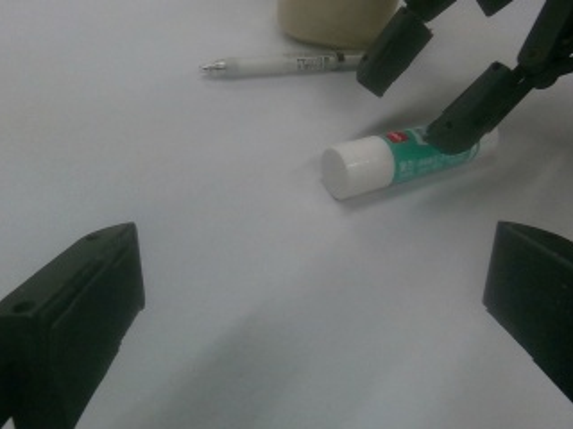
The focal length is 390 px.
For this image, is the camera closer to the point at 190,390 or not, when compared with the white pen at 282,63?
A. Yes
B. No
A
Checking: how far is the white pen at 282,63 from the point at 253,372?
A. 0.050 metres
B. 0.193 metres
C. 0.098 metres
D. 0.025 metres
B
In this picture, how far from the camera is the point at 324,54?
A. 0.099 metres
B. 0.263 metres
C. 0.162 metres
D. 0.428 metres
B
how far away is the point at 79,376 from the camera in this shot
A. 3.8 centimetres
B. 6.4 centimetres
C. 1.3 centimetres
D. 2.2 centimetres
B
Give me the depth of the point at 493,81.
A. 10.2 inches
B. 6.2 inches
B
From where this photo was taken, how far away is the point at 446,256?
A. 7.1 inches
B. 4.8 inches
A
